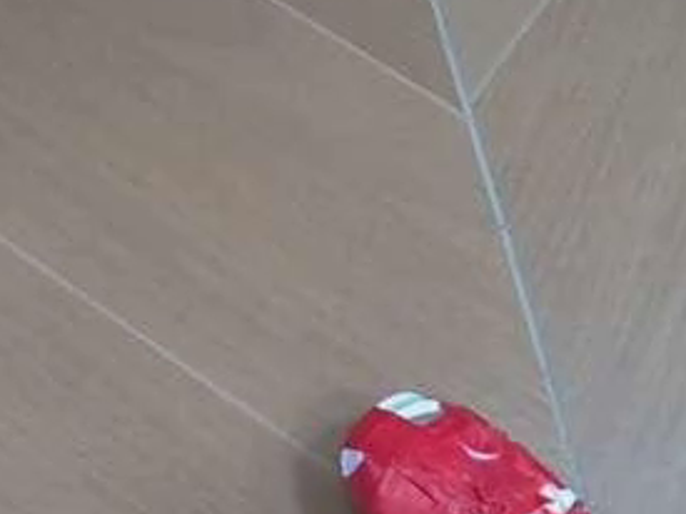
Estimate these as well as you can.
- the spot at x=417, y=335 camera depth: 34.3 cm.
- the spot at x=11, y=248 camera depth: 32.3 cm.
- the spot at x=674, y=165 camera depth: 39.5 cm.
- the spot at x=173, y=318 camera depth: 32.5 cm.
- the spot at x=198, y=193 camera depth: 34.7 cm.
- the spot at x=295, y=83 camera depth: 37.5 cm.
